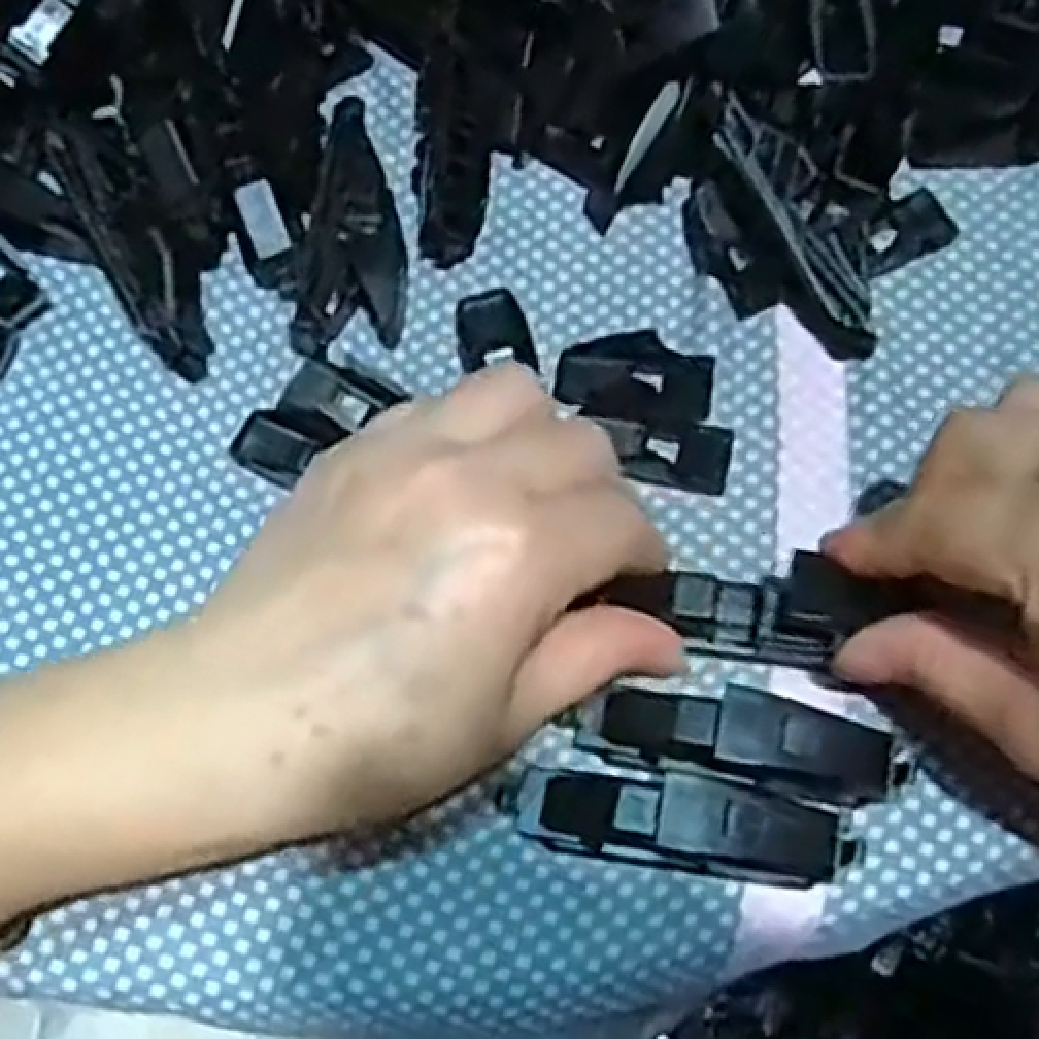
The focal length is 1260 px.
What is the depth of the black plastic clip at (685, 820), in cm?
28.5
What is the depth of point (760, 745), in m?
0.28
